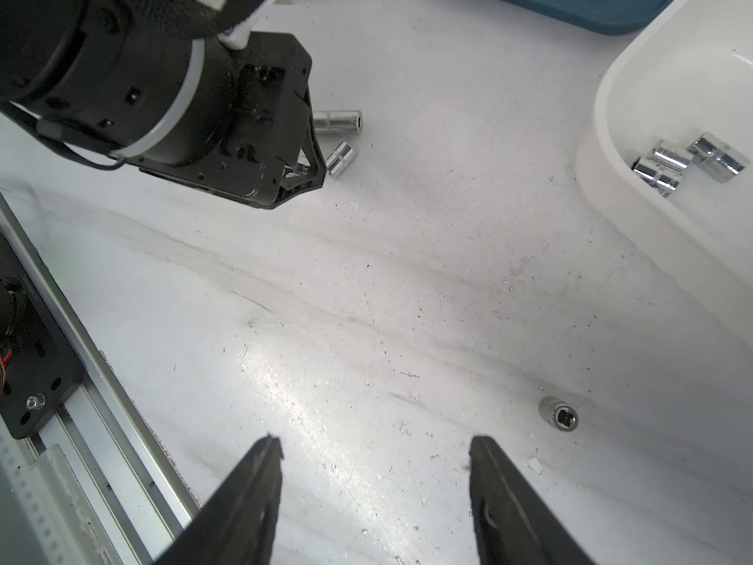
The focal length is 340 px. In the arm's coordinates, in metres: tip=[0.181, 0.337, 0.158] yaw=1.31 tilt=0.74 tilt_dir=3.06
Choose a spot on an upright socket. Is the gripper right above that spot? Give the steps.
Upright socket: pixel (558, 413)
Where the gripper would land: (413, 398)
Error right in the picture ≈ 0.084 m
Error up in the picture ≈ -0.004 m
Picture right, in the arm's axes = (cos(yaw), sin(yaw)) = (cos(1.31), sin(1.31)) = (0.258, 0.966)
Picture up, in the arm's axes = (-sin(yaw), cos(yaw)) = (-0.966, 0.258)
Move = error right · picture right + error up · picture up = 0.084 · (0.258, 0.966) + (-0.004) · (-0.966, 0.258) = (0.026, 0.080) m
Target = tip + move = (0.181, 0.337) + (0.026, 0.080) = (0.207, 0.417) m
Length of the move = √(0.026² + 0.080²) = 0.084 m
Lined up (within 0.02 m)? 0.084 ≥ 0.02, so no
